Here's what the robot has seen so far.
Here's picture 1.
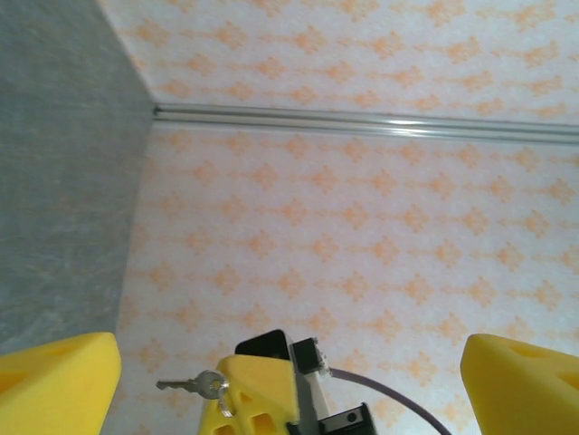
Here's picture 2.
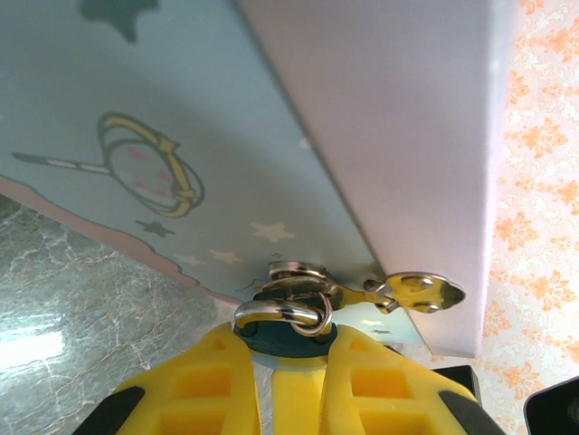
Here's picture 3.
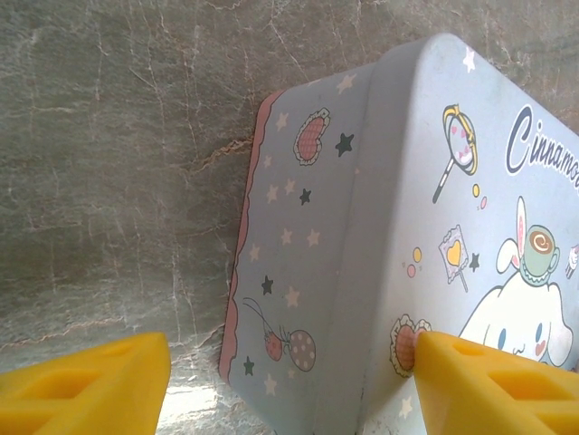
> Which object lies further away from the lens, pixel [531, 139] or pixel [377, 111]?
pixel [531, 139]
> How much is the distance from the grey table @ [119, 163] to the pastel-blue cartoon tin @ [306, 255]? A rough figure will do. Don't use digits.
three inches
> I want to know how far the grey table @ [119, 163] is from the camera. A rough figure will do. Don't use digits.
four inches
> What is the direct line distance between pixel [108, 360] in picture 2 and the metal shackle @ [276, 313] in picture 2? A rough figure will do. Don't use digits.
four inches
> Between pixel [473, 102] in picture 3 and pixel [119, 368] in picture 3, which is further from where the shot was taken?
pixel [473, 102] in picture 3
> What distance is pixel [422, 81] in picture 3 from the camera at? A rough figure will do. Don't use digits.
three inches
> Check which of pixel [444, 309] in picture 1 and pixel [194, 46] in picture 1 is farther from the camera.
pixel [444, 309] in picture 1
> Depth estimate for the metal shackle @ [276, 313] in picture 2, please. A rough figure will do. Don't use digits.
three inches
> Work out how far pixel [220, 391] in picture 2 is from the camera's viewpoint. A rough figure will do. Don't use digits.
three inches
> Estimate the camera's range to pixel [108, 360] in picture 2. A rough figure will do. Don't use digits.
five inches
